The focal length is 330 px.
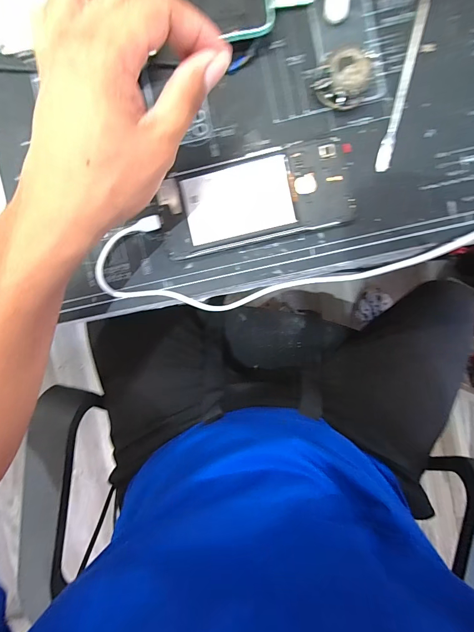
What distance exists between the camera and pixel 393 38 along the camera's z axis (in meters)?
0.264

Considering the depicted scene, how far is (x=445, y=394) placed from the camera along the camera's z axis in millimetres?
484

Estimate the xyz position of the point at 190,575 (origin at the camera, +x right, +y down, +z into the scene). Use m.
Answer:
(-0.028, 0.160, 0.202)

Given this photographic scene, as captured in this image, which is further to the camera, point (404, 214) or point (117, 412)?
point (117, 412)

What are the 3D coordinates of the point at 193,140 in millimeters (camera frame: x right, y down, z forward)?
(-36, -148, 277)

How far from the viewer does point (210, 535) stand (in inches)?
9.13

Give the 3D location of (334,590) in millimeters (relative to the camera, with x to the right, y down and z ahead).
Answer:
(60, 168, 201)

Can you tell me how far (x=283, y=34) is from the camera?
0.878 feet

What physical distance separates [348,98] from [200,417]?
373mm

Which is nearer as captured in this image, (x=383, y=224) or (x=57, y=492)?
(x=383, y=224)

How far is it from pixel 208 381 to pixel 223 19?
15.07 inches

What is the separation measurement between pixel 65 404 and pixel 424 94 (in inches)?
19.24

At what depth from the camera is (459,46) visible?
0.262m

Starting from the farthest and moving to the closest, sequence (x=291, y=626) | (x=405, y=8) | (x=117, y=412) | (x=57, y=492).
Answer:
1. (x=117, y=412)
2. (x=57, y=492)
3. (x=405, y=8)
4. (x=291, y=626)

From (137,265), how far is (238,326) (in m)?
0.311

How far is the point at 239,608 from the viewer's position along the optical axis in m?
0.184

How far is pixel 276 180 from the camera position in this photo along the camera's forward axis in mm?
270

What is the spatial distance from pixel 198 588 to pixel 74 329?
386 millimetres

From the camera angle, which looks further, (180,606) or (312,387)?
(312,387)

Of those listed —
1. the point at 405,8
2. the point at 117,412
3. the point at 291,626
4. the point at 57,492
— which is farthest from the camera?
the point at 117,412

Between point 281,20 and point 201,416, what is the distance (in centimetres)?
41.3

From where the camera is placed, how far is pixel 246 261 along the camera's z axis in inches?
11.16

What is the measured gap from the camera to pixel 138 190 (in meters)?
0.189
